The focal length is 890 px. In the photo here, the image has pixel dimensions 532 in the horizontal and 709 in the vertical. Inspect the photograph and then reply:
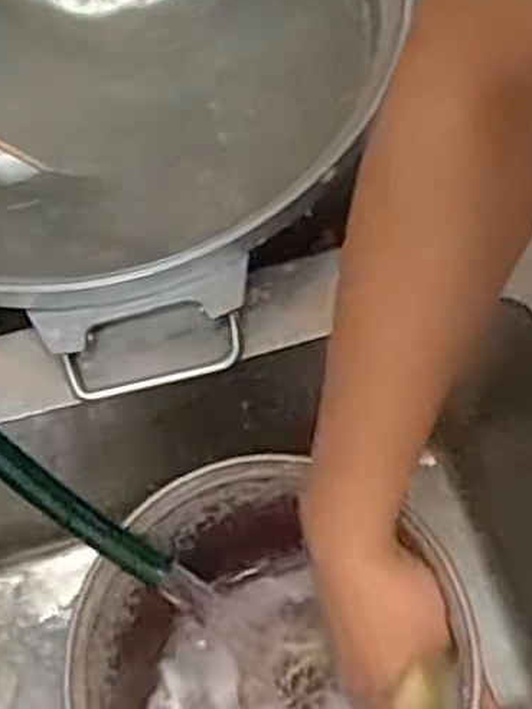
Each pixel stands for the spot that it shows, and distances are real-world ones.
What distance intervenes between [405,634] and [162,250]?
0.891 ft

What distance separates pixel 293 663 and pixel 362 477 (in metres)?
0.203

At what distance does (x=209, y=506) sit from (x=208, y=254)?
178mm

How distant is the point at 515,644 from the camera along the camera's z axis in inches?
30.46

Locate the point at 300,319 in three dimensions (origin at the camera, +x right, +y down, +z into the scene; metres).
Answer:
(0.021, -0.024, 0.581)

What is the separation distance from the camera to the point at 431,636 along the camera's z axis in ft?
1.770

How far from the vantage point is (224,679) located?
2.081ft

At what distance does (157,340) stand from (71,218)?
0.101 meters

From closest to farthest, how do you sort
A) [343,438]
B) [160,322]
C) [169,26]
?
[343,438], [160,322], [169,26]

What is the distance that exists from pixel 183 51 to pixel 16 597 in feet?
1.614

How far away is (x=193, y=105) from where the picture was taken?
619 mm

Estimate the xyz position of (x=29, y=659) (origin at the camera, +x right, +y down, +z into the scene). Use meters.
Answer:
(-0.207, 0.261, 0.790)

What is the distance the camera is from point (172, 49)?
0.630 m

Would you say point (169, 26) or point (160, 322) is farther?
point (169, 26)

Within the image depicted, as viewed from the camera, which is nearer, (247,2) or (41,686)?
(247,2)

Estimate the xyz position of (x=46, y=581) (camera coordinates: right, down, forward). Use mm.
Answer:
(-195, 198, 800)

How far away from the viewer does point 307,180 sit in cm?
54.3

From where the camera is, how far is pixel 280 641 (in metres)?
0.653

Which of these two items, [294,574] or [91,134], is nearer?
[91,134]

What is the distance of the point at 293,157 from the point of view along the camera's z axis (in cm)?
60.0

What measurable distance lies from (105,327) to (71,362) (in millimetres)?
31

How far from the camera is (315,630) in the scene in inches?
25.73

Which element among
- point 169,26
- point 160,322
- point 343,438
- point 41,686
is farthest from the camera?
point 41,686
